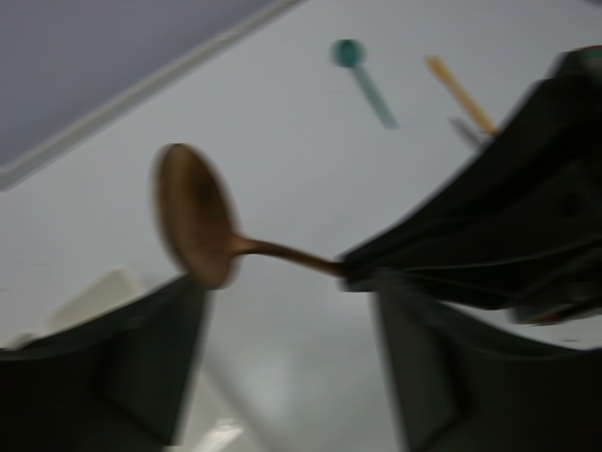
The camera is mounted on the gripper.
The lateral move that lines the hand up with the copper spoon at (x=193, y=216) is 3.0 cm left.
